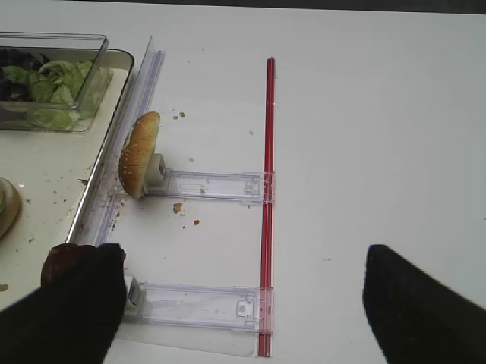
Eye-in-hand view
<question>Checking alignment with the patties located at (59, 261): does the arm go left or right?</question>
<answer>left</answer>
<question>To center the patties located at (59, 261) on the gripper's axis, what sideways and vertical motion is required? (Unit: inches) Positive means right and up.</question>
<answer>(-5.6, -3.9)</answer>
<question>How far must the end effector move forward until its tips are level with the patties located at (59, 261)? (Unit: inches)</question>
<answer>5.7</answer>
